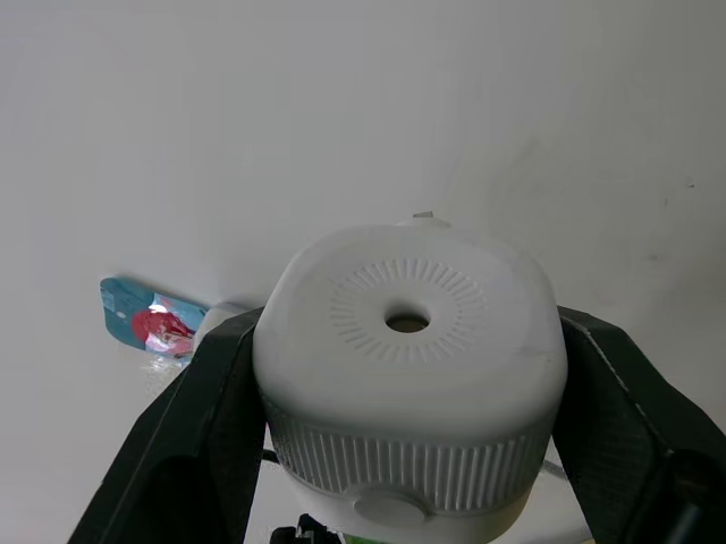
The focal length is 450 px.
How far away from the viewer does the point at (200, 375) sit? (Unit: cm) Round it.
roughly 7 centimetres

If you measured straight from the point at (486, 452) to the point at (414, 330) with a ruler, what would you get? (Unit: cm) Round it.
roughly 3 centimetres

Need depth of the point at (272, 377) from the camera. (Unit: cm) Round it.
roughly 7 centimetres

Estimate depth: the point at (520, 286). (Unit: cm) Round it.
roughly 8 centimetres

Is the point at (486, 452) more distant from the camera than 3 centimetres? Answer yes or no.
yes

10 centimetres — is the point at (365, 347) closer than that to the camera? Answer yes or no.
yes

